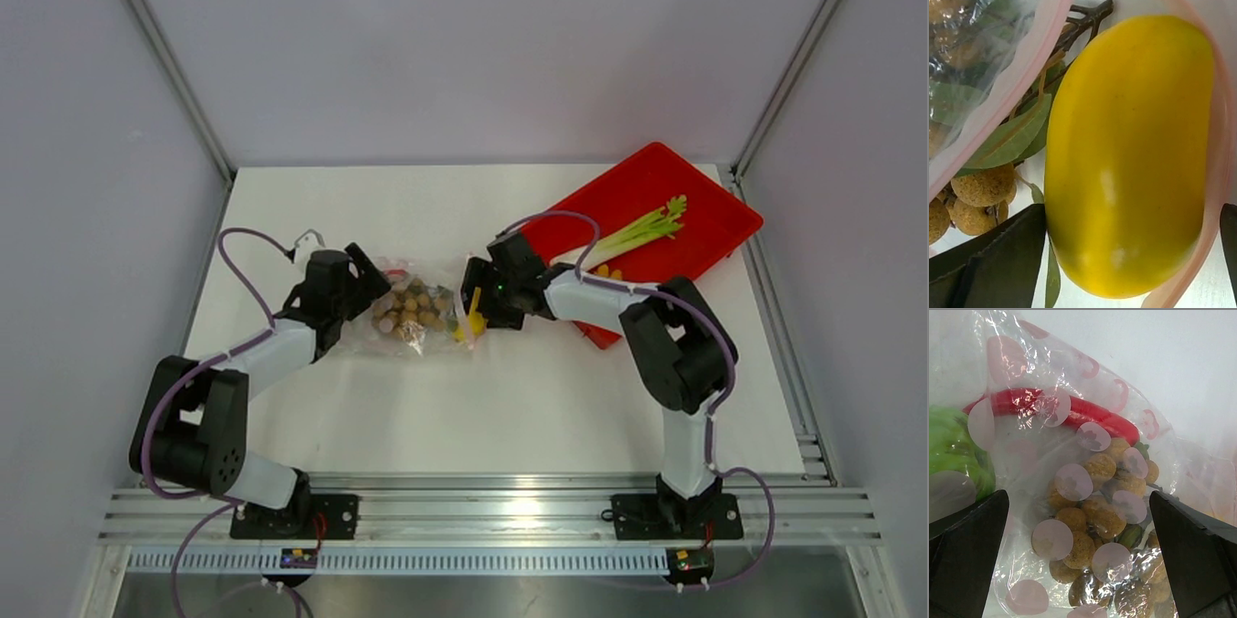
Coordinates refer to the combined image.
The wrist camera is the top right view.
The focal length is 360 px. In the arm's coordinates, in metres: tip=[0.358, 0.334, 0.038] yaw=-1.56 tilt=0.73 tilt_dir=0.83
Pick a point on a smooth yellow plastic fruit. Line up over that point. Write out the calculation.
Smooth yellow plastic fruit: at (1129, 153)
Going straight down, the gripper lands at: (1132, 212)
Offset right in the image ≈ 0.016 m
Offset up in the image ≈ 0.038 m
Image right, in the arm's axes = (cos(yaw), sin(yaw)) = (cos(-1.56), sin(-1.56)) = (0.011, -1.000)
Image up, in the arm's axes = (-sin(yaw), cos(yaw)) = (1.000, 0.011)
Move = offset right × image right + offset up × image up = 0.016 × (0.011, -1.000) + 0.038 × (1.000, 0.011) = (0.038, -0.016) m
Target = tip + move = (0.358, 0.334) + (0.038, -0.016) = (0.396, 0.318) m
Length of the move = √(0.038² + (-0.016)²) = 0.041 m
Lined up to begin with (within 0.02 m)? 0.041 ≥ 0.02, so no
